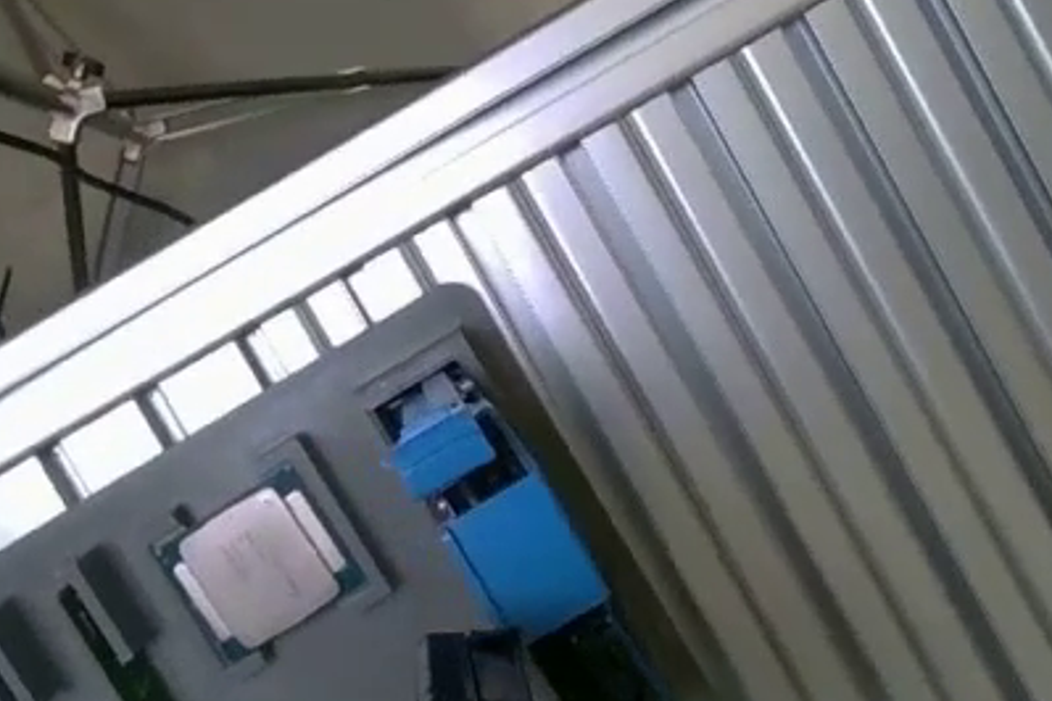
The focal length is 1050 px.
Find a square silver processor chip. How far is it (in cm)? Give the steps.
Position in the image: (259, 570)
Endpoints: (197, 603), (323, 530)
Apparent size = √((323 − 197)² + (603 − 530)²) = 146 px
Real size ≈ 4.7 cm
Depth = focal length × real size / apparent size = 1050 × 4.7 / 146 = 33.8 cm
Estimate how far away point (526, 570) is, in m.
0.186
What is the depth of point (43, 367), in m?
0.350
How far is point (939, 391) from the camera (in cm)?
33.8
